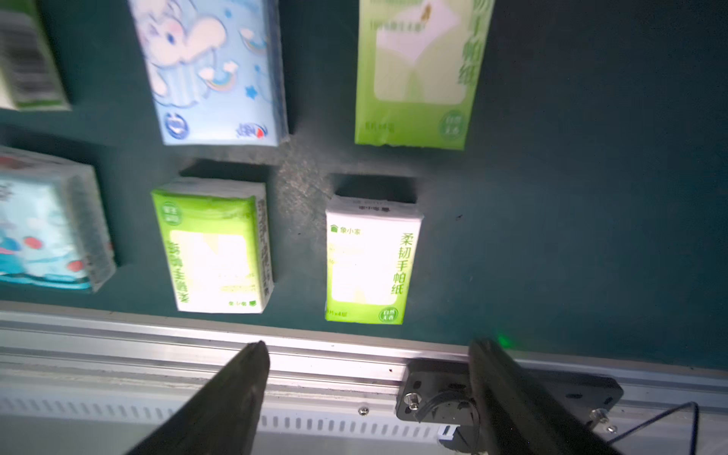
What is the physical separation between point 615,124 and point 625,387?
24.3cm

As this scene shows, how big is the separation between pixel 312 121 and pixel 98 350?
0.815ft

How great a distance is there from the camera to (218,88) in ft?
0.377

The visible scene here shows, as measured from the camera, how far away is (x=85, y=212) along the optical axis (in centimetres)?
14.5

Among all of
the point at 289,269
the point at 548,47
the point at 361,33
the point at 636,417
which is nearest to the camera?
the point at 361,33

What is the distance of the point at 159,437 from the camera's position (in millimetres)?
55

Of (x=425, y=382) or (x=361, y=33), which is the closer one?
(x=361, y=33)

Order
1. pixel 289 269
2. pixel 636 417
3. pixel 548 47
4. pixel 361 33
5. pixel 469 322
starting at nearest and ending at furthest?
pixel 361 33 < pixel 548 47 < pixel 289 269 < pixel 469 322 < pixel 636 417

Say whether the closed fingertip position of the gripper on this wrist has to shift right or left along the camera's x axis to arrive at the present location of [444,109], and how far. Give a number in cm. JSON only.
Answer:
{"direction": "right", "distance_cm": 3.7}

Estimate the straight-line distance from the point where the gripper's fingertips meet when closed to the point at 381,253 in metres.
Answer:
0.059

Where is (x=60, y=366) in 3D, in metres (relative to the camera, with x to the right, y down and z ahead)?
(-0.253, 0.118, 0.212)

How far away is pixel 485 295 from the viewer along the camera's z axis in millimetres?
196

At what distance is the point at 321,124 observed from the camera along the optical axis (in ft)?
0.473

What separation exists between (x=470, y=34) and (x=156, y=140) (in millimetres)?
171

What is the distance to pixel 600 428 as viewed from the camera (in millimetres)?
262

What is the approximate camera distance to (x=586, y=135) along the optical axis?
0.150m

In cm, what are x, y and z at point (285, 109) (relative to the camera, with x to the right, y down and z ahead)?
(-4.2, -5.3, 13.7)

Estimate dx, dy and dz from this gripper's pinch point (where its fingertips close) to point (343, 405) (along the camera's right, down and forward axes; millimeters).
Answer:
(-19, 115, 143)

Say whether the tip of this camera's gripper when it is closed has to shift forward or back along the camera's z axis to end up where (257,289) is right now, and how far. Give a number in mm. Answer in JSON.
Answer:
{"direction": "forward", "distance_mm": 60}

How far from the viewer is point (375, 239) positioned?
0.464 ft

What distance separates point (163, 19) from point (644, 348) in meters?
0.394

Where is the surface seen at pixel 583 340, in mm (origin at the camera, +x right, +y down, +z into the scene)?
(188, 100, 218)

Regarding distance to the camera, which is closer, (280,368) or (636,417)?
(280,368)

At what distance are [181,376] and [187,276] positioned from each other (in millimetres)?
134

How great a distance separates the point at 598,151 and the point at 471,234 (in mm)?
86

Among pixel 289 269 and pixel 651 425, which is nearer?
pixel 289 269

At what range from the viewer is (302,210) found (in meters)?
0.165
